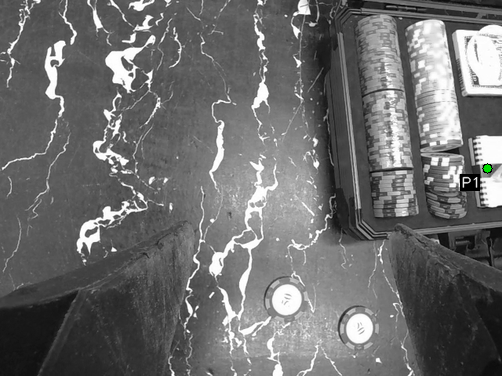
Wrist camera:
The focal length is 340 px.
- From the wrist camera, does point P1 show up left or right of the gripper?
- Right.
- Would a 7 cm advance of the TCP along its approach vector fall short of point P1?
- Yes.
